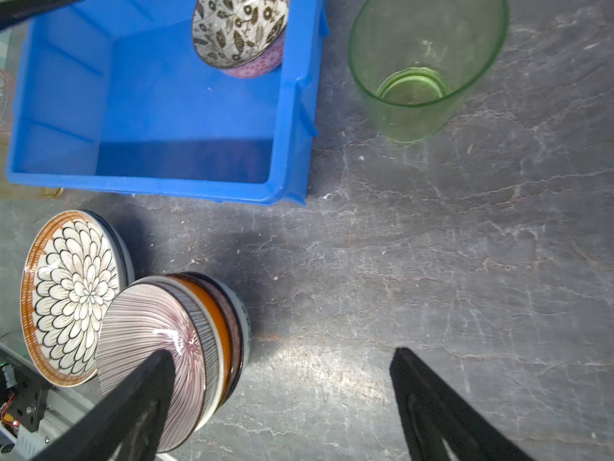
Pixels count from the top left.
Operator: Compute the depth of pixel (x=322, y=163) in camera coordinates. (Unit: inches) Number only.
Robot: 10.3
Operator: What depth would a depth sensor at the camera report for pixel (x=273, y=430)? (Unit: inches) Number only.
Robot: 10.4
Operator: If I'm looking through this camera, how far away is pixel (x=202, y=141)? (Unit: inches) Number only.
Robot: 11.8
